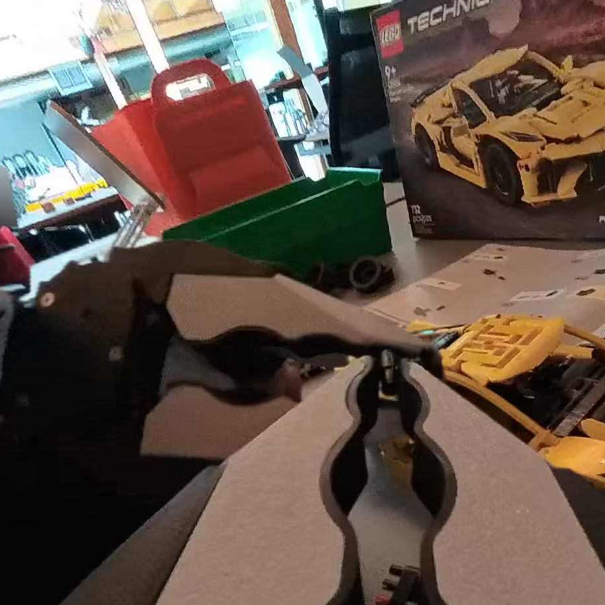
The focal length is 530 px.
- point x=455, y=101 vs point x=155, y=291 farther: point x=455, y=101
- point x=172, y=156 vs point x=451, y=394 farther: point x=172, y=156
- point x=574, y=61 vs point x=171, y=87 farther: point x=171, y=87
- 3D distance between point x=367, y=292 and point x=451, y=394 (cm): 52.7
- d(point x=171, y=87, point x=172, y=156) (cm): 13.8
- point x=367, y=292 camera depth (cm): 63.6
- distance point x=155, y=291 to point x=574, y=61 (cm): 47.7
